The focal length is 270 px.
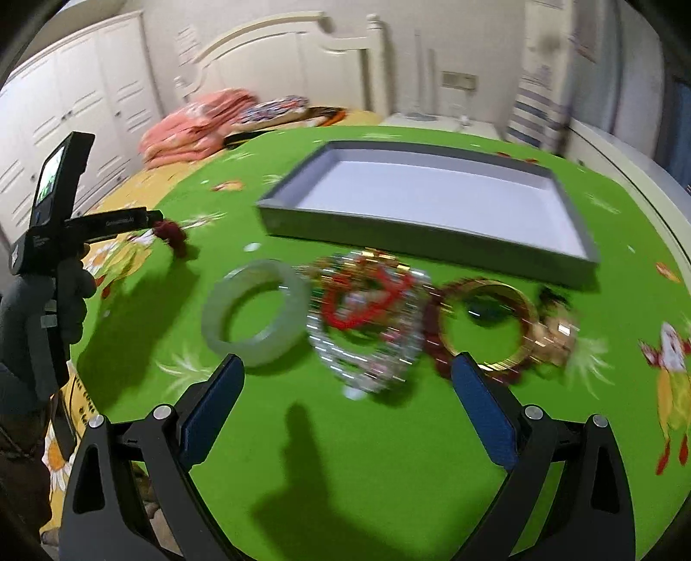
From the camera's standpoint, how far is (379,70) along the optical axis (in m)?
0.969

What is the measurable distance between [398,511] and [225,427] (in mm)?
104

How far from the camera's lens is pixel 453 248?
0.588 ft

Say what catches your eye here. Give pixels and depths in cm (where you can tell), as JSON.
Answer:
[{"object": "green cartoon-print cloth", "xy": [346, 452], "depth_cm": 11.4}, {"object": "gold bangle", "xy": [488, 323]}, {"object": "pale green jade bangle", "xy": [255, 315]}, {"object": "red brooch", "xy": [171, 233], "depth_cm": 23.0}, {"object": "grey tray", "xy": [432, 241], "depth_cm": 18.2}]

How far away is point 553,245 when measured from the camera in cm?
18.6

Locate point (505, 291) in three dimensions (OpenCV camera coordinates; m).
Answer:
(0.103, 0.004, 0.152)

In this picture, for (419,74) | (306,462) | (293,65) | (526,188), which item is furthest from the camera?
(293,65)

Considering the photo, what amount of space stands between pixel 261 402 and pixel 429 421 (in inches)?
3.64

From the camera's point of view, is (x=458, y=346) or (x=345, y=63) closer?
(x=458, y=346)

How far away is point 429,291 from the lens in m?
0.164

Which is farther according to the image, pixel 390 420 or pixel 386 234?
pixel 386 234

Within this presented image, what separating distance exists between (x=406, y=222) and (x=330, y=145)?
0.206 meters

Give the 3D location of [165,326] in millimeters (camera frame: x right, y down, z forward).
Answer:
(-151, 34, 182)

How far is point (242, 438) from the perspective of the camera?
121 mm

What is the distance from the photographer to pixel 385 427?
12.1cm

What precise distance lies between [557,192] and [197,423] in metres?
0.355

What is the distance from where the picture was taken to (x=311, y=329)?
15.4 cm

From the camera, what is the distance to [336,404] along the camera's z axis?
13.2cm
